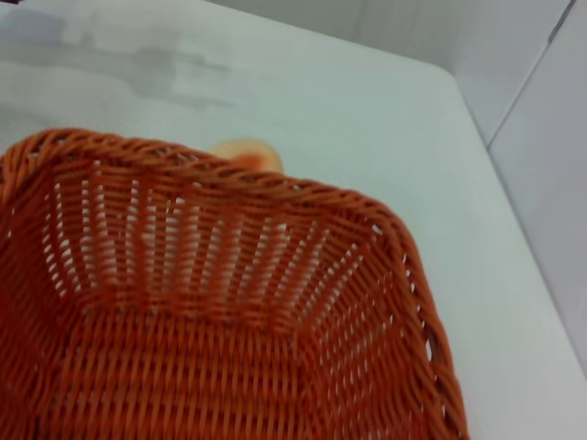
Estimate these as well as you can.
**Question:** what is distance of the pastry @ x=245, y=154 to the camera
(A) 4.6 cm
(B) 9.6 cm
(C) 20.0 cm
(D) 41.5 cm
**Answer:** (D) 41.5 cm

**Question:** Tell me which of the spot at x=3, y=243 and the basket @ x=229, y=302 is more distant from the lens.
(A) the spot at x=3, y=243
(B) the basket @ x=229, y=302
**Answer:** (B) the basket @ x=229, y=302

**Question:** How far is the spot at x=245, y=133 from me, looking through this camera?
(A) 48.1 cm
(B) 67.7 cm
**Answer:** (A) 48.1 cm

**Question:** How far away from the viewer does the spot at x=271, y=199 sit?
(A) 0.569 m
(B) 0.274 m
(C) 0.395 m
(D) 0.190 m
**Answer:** (B) 0.274 m

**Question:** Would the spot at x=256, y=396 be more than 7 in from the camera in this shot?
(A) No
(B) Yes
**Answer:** (B) Yes

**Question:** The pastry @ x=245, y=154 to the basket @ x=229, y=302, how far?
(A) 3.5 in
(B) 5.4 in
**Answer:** (B) 5.4 in

